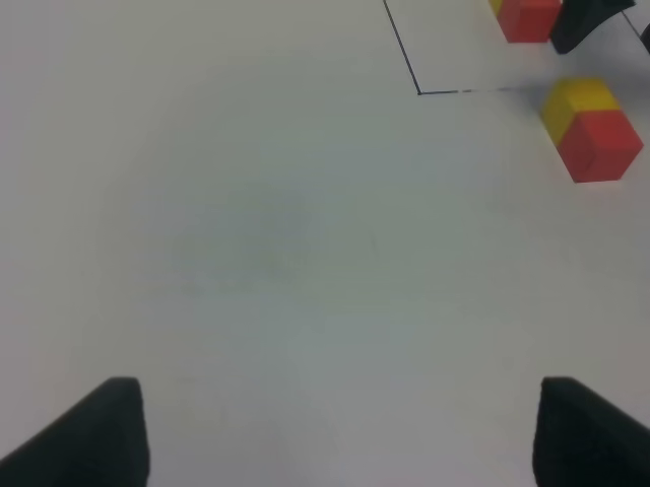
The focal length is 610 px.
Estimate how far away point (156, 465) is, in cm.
32.9
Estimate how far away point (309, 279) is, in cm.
41.1
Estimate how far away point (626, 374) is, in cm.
38.5
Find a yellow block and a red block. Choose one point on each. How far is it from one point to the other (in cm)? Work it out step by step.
Yellow block: at (574, 95), depth ≈ 49.0 cm
Red block: at (601, 144), depth ≈ 46.0 cm
Difference in the image plane ≈ 4.4 cm
Depth difference = 49.0 - 46.0 = 3.0 cm
Total distance = √(difference in the image plane² + depth difference²) = √(4.4² + 3.0²) = 5.3 cm
